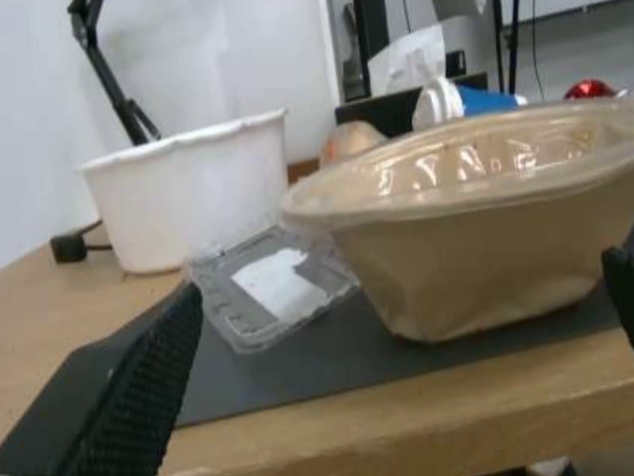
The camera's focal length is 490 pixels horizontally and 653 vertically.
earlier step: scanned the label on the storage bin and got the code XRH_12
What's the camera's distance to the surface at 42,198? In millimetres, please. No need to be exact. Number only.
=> 873
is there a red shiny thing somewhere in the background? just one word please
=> yes
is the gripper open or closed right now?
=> the gripper is open.
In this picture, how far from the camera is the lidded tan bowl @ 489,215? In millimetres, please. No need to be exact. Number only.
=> 186
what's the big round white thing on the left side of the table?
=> it's a white tub, like a large paper bowl.
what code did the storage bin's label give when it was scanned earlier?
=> the bin's label gave the code XRH_12.
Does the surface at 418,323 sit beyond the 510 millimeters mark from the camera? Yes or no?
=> No
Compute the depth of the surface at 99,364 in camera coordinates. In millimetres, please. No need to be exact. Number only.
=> 89
